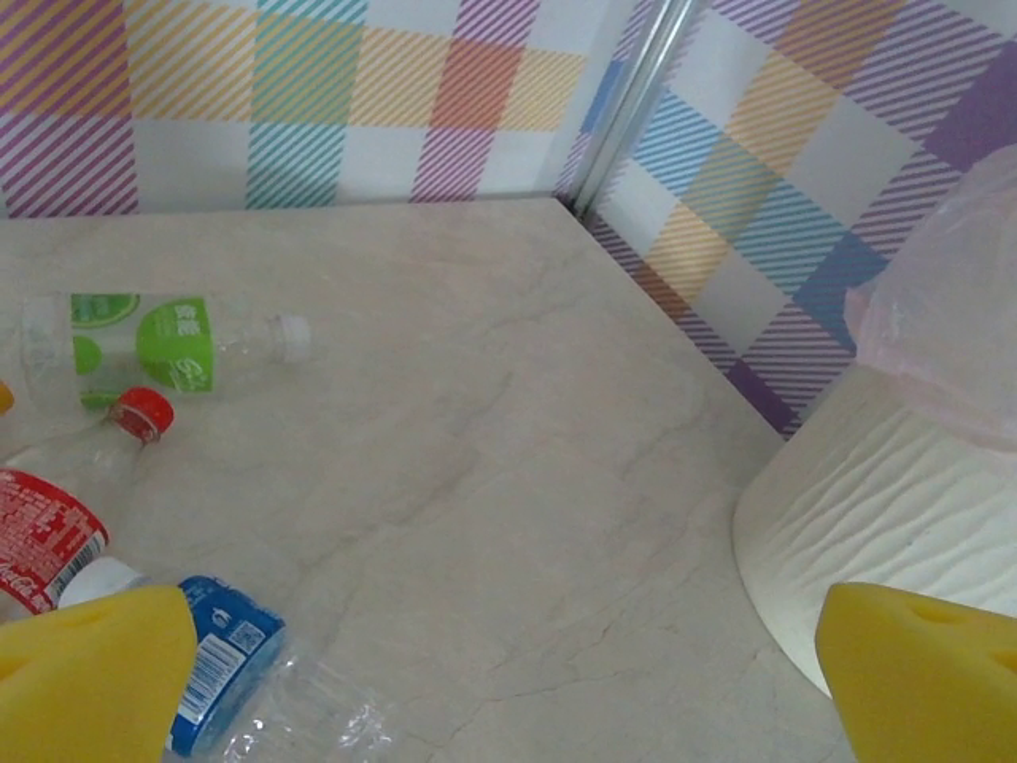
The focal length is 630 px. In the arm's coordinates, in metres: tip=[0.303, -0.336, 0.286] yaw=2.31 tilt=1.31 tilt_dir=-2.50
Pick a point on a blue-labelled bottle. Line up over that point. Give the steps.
Blue-labelled bottle: pixel (223, 658)
Spot straight below the gripper: below the image
Offset right in the image ≈ -0.048 m
Offset up in the image ≈ 0.069 m
Image right, in the arm's axes = (cos(yaw), sin(yaw)) = (cos(2.31), sin(2.31)) = (-0.674, 0.739)
Image up, in the arm's axes = (-sin(yaw), cos(yaw)) = (-0.739, -0.674)
Move = offset right × image right + offset up × image up = -0.048 × (-0.674, 0.739) + 0.069 × (-0.739, -0.674) = (-0.019, -0.082) m
Target = tip + move = (0.303, -0.336) + (-0.019, -0.082) = (0.284, -0.418) m
Distance to move = √((-0.019)² + (-0.082)²) = 0.084 m
Already lined up (within 0.02 m)? 0.084 ≥ 0.02, so no
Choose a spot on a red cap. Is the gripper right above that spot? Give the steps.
Red cap: pixel (145, 414)
Spot straight below the gripper: below the image
Offset right in the image ≈ -0.129 m
Offset up in the image ≈ 0.198 m
Image right, in the arm's axes = (cos(yaw), sin(yaw)) = (cos(2.31), sin(2.31)) = (-0.674, 0.739)
Image up, in the arm's axes = (-sin(yaw), cos(yaw)) = (-0.739, -0.674)
Move = offset right × image right + offset up × image up = -0.129 × (-0.674, 0.739) + 0.198 × (-0.739, -0.674) = (-0.059, -0.229) m
Target = tip + move = (0.303, -0.336) + (-0.059, -0.229) = (0.244, -0.565) m
Distance to move = √((-0.059)² + (-0.229)²) = 0.236 m
Lined up (within 0.02 m)? 0.236 ≥ 0.02, so no
